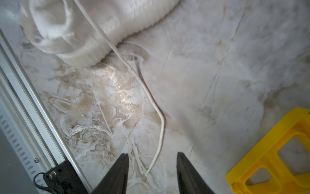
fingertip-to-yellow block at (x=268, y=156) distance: 0.155 m
